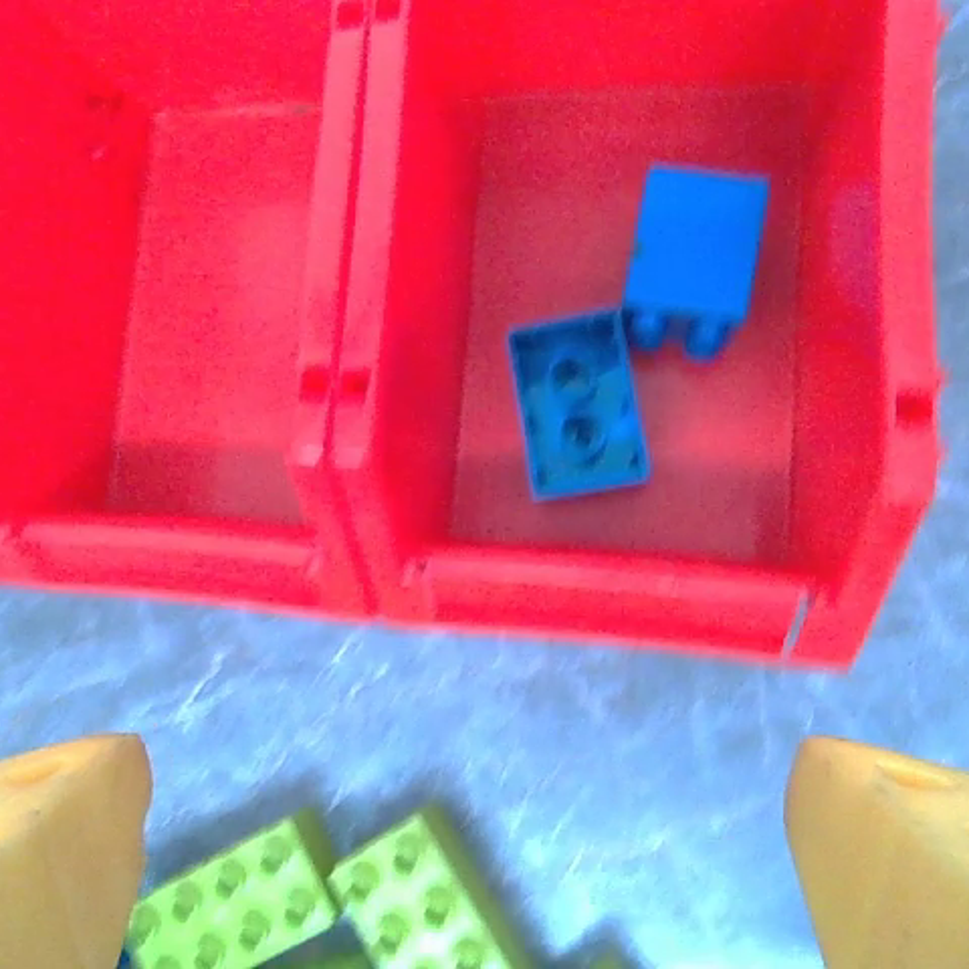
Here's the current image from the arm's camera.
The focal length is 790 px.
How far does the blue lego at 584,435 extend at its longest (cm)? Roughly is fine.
It comes to about 5 centimeters.
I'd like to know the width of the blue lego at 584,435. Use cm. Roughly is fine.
It measures about 3 centimeters.
